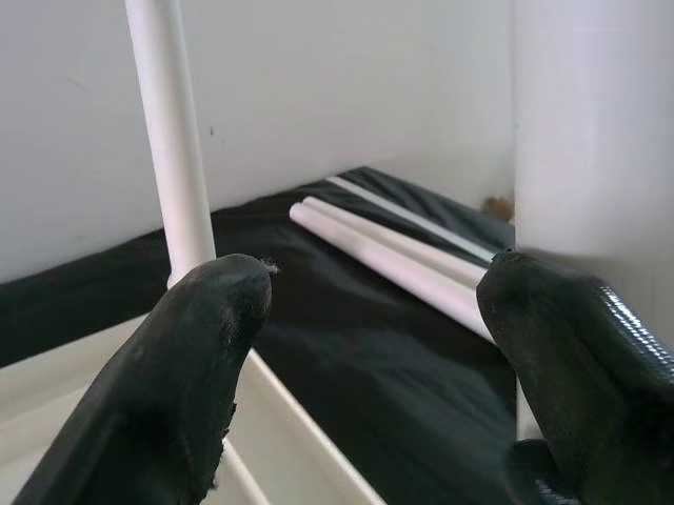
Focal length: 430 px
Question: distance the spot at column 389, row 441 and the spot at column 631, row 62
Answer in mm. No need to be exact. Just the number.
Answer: 296

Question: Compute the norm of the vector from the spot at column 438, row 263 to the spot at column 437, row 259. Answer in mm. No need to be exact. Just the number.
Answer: 7

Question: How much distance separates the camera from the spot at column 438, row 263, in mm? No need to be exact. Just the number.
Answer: 471

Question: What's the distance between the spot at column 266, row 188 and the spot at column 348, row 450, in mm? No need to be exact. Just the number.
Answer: 405

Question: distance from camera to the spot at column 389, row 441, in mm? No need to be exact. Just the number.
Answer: 311

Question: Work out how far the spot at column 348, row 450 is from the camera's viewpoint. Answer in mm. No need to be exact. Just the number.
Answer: 299

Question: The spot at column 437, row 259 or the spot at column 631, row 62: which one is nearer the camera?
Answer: spot at column 631, row 62

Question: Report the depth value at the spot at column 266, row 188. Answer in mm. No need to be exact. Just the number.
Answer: 614

